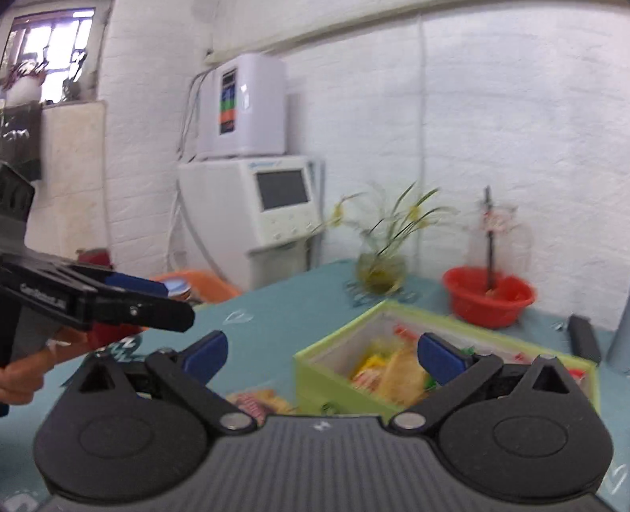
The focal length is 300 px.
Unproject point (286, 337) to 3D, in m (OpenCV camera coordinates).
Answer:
(-0.045, 0.126, 0.446)

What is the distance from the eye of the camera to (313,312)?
1.721 ft

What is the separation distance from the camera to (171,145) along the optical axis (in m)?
0.940

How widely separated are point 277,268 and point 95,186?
0.683m

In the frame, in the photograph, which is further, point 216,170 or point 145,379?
point 216,170

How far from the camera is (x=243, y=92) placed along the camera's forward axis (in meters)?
0.649

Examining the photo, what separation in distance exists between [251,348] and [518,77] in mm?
708

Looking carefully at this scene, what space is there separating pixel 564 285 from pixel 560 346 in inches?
5.98

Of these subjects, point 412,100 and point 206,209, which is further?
point 206,209

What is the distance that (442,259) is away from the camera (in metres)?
0.636

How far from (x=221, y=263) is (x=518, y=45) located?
93.7 cm

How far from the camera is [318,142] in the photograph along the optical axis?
799mm

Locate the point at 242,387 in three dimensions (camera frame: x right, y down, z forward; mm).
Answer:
(-90, 161, 332)

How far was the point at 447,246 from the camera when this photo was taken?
623mm

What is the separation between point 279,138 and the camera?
2.474 feet

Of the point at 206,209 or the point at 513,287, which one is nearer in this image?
the point at 513,287

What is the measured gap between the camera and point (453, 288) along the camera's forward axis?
471mm

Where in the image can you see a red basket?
[488, 296]
